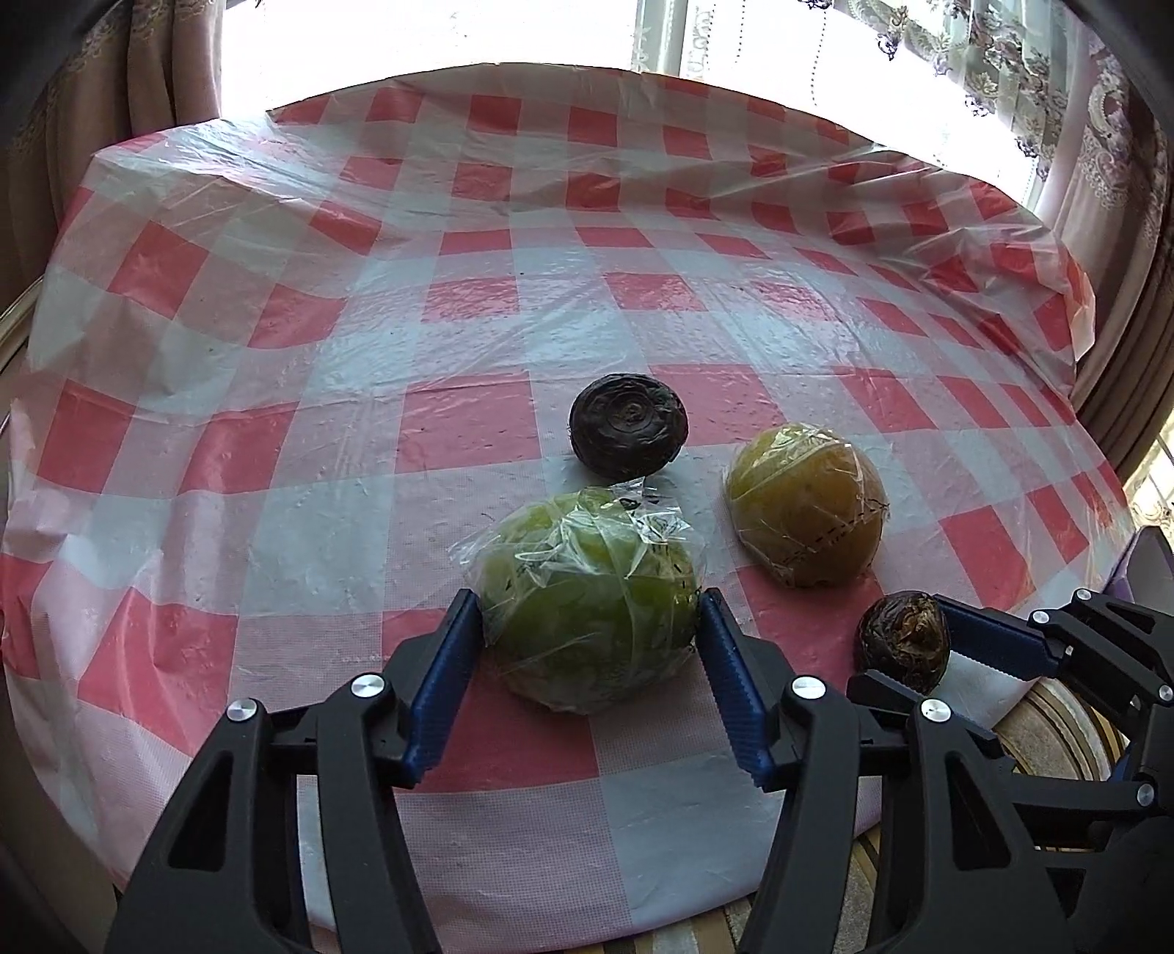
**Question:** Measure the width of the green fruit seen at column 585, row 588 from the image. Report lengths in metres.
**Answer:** 0.052 metres

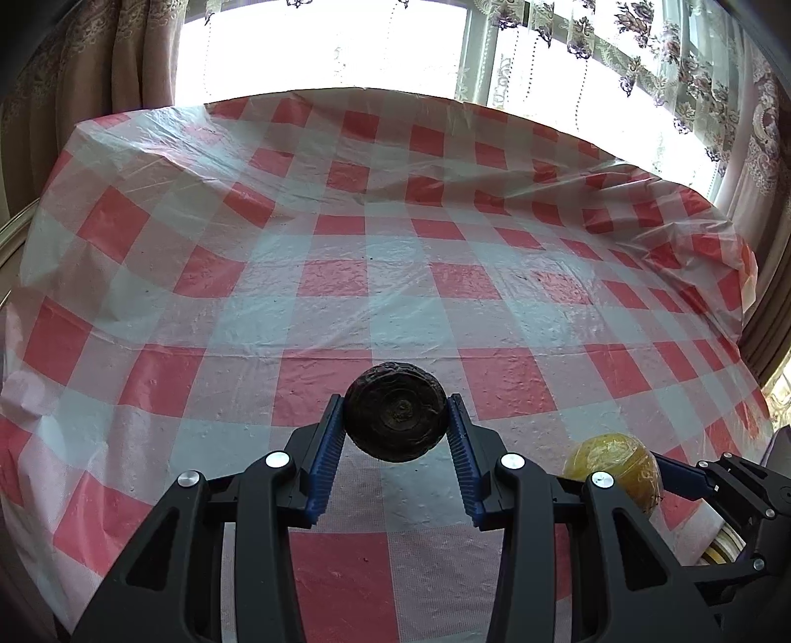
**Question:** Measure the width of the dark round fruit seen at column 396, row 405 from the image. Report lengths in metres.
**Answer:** 0.039 metres

